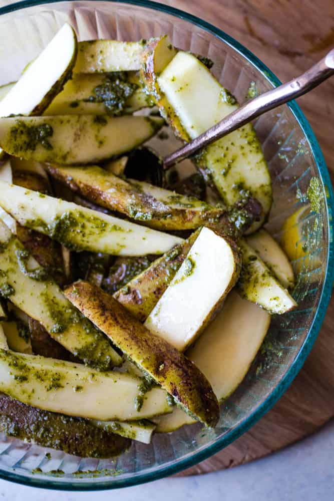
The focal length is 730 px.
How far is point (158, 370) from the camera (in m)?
0.332
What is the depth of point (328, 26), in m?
0.403
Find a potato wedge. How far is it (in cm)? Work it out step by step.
Pixel: (203, 114)
Opposite edges: (153, 52), (267, 213)
Apparent size = √((267 − 153)² + (213 − 52)²) = 197 px
True size ≈ 9.8 cm
Distance = focal length × true size / apparent size = 730 × 9.8 / 197 = 36.3 cm
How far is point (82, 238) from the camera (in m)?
0.358
